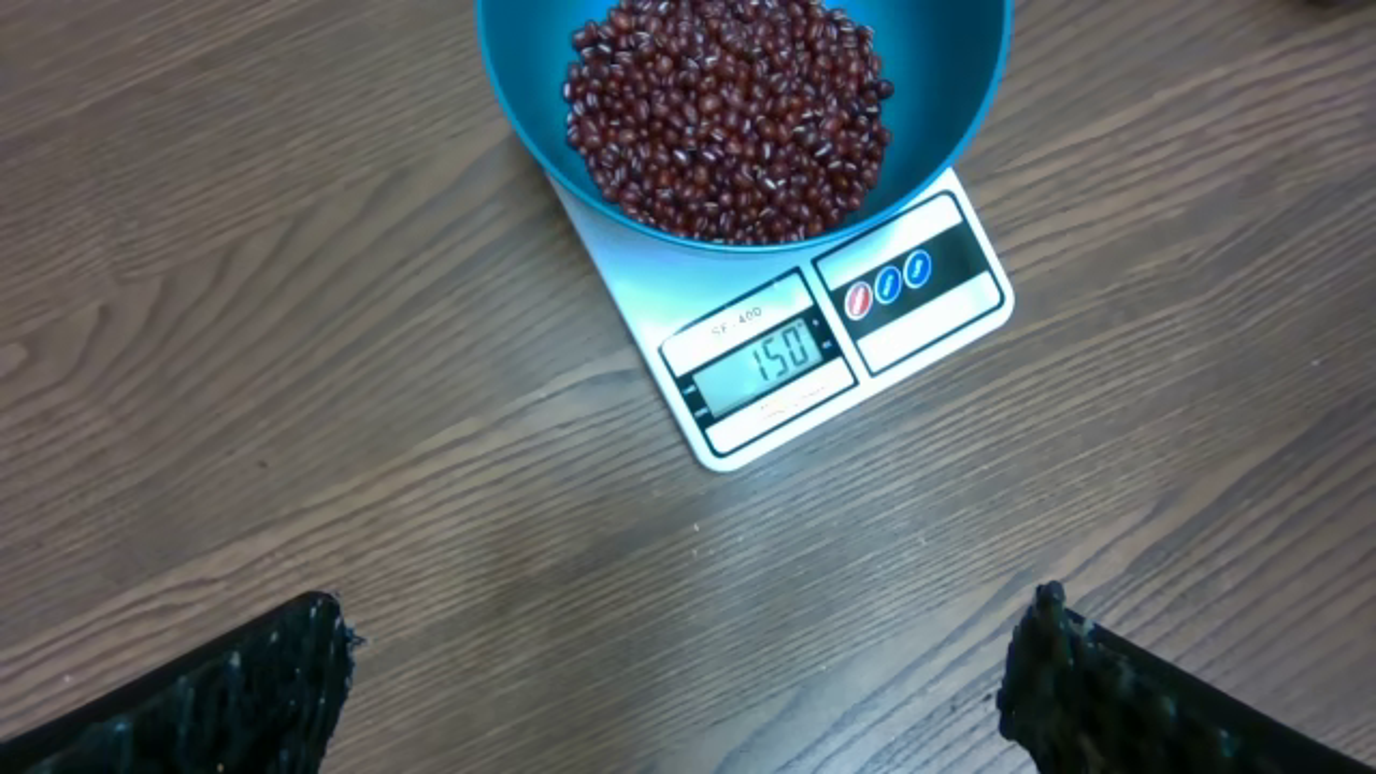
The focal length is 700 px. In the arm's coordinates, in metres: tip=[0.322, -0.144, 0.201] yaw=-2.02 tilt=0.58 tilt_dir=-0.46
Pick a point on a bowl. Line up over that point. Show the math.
Bowl: pixel (957, 89)
Going straight down, the gripper lands at: (681, 526)
Offset right in the image ≈ 0.091 m
Offset up in the image ≈ 0.153 m
Image right, in the arm's axes = (cos(yaw), sin(yaw)) = (cos(-2.02), sin(-2.02)) = (-0.434, -0.901)
Image up, in the arm's axes = (-sin(yaw), cos(yaw)) = (0.901, -0.434)
Move = offset right × image right + offset up × image up = 0.091 × (-0.434, -0.901) + 0.153 × (0.901, -0.434) = (0.098, -0.148) m
New position = tip + move = (0.322, -0.144) + (0.098, -0.148) = (0.420, -0.292) m
Length of the move = √(0.098² + (-0.148)²) = 0.178 m
Lined up before the move (within 0.02 m)? 0.178 ≥ 0.02, so no
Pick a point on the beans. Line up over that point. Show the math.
Beans: pixel (729, 112)
Going straight down, the gripper lands at: (681, 526)
Offset right in the image ≈ 0.014 m
Offset up in the image ≈ 0.152 m
Image right, in the arm's axes = (cos(yaw), sin(yaw)) = (cos(-2.02), sin(-2.02)) = (-0.434, -0.901)
Image up, in the arm's axes = (-sin(yaw), cos(yaw)) = (0.901, -0.434)
Move = offset right × image right + offset up × image up = 0.014 × (-0.434, -0.901) + 0.152 × (0.901, -0.434) = (0.131, -0.079) m
New position = tip + move = (0.322, -0.144) + (0.131, -0.079) = (0.453, -0.223) m
Length of the move = √(0.131² + (-0.079)²) = 0.153 m
Lined up before the move (within 0.02 m)? 0.153 ≥ 0.02, so no
